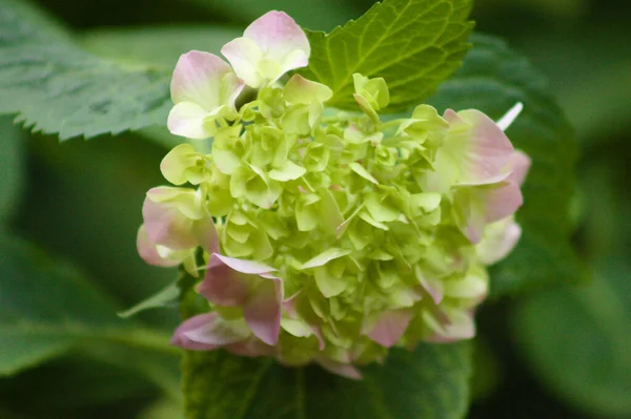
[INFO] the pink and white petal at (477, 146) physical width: 0.020 m.
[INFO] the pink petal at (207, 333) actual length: 0.020 m.
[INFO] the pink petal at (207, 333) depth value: 0.316 m.
